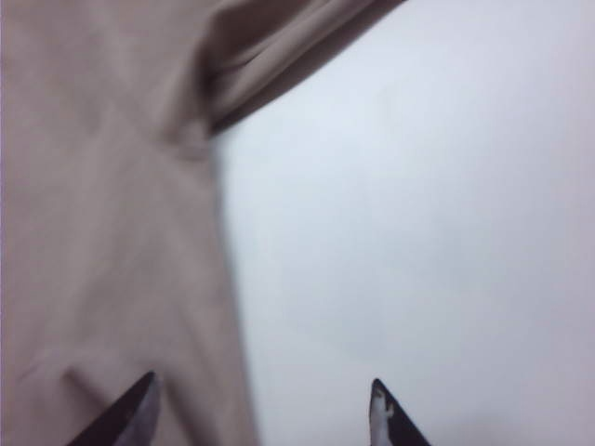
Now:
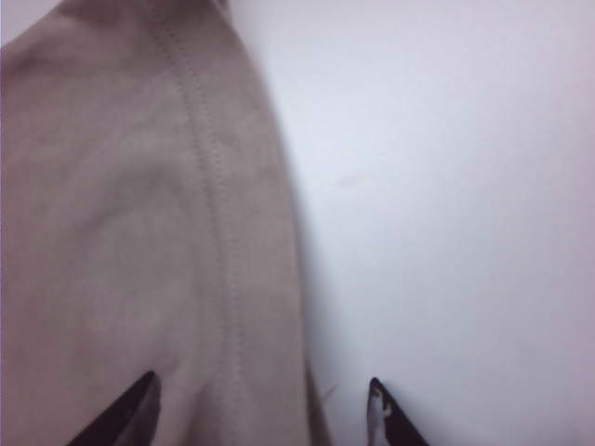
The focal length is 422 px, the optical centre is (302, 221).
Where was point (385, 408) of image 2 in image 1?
on the gripper
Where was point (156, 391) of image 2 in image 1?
on the gripper
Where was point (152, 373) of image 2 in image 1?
on the gripper
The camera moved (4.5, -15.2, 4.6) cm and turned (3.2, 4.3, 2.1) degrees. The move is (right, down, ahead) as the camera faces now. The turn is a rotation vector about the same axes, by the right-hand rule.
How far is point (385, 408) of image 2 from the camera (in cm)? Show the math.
In image 1: it moves with the camera, so can't triangulate
Depth: about 8.8 cm
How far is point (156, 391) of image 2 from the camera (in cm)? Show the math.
In image 1: it moves with the camera, so can't triangulate
Depth: about 9.4 cm
